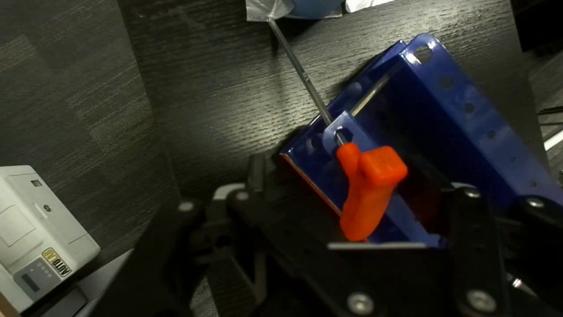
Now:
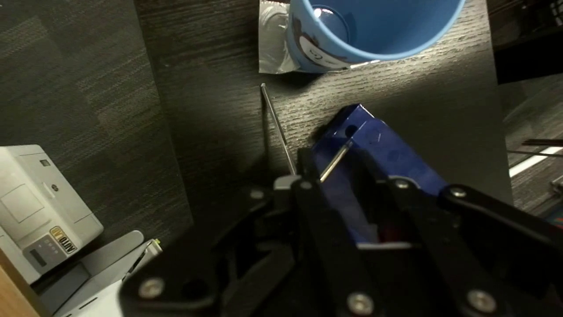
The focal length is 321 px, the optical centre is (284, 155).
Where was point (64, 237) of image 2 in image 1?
[58, 259]
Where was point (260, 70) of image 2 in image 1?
[248, 18]
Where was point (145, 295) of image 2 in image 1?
on the gripper
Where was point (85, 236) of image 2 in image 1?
[81, 257]
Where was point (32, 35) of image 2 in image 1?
[20, 54]
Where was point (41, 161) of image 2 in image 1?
[32, 181]
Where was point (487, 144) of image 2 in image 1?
[511, 92]
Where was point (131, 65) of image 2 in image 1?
[122, 78]
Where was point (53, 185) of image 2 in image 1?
[45, 205]
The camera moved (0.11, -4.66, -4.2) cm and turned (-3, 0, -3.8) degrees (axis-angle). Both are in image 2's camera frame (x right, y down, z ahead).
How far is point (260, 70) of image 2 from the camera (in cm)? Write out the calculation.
Match in image 1: (248, 18)
Lens distortion: small
Corrected for the turn = (248, 18) rotated by (3, 0, 3.8) degrees = (257, -4)
Shift in y = -4 - 70 = -74 px
Pixels from centre = -4 - 155 = -159 px
Depth = (focal length * move down - pixels from centre * move ahead) / shift = (321 * (-4.66) - (-159) * (-4.2)) / (-74) = (-1495.86 - 667.8) / (-74) = -2163.66 / (-74) = 29.2 cm
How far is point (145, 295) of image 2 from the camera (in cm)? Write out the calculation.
Match in image 1: it moves with the camera, so can't triangulate
Estimated depth ≈ 7.8 cm
